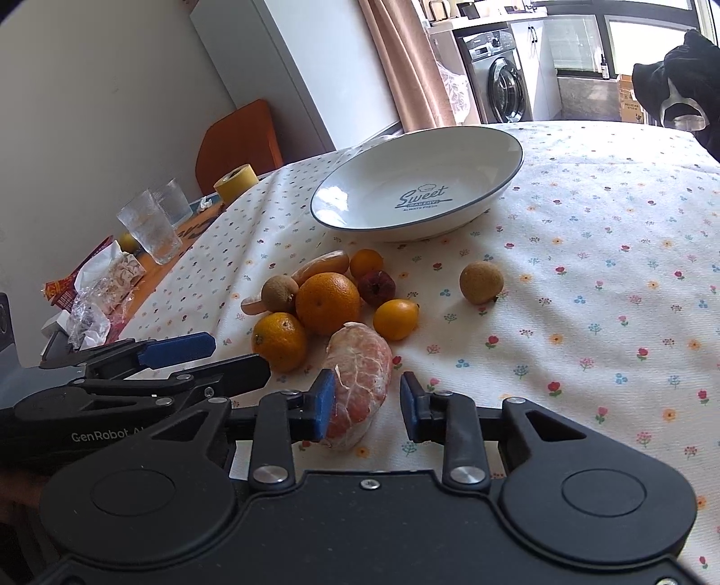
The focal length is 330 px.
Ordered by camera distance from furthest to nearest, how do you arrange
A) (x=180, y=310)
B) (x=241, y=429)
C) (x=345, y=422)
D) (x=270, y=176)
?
(x=270, y=176) → (x=180, y=310) → (x=345, y=422) → (x=241, y=429)

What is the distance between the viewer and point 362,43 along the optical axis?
0.93 m

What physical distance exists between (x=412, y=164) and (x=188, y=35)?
1.37 metres

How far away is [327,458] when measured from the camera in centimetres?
16.4

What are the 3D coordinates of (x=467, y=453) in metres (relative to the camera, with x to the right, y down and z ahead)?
(0.021, 0.033, 0.064)

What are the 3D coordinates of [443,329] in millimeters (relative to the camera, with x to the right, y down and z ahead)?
(44, 19, 200)

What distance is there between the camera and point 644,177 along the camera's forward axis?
0.22 m

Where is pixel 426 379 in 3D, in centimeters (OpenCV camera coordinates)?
(3.0, 4.3, 17.3)

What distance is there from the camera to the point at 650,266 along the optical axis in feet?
0.54

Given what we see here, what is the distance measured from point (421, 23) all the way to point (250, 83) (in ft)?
2.25

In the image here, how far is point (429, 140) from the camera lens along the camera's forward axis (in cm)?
35.3

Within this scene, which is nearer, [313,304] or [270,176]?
[313,304]

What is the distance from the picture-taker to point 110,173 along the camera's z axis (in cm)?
94.2

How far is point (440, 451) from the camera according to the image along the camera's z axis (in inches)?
5.72

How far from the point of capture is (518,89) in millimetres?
1556

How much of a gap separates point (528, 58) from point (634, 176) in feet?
6.84

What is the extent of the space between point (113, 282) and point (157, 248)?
10.8 cm

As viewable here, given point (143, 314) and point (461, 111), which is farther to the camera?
point (461, 111)

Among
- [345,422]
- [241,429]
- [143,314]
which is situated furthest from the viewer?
[143,314]

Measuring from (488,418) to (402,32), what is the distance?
1308mm

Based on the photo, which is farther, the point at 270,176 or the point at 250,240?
the point at 270,176

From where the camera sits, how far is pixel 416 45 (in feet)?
3.24

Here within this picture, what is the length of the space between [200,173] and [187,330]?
1161 mm
